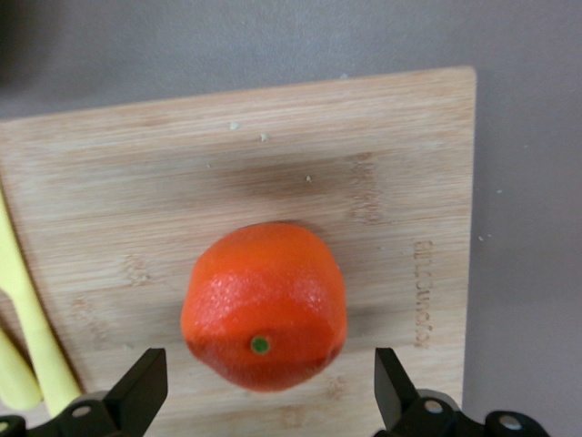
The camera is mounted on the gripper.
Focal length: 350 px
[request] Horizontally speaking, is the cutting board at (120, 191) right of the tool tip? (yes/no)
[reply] no
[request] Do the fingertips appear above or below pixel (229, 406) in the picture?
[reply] In the picture, the fingertips are above pixel (229, 406).
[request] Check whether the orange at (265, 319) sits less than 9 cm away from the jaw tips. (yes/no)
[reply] yes
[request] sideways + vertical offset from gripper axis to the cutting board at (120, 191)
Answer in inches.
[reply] You'd move 2.9 in left and 3.0 in up.
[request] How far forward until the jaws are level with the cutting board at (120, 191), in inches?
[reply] Still 0.5 in.
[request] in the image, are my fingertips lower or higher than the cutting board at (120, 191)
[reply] The fingertips are lower in the image.
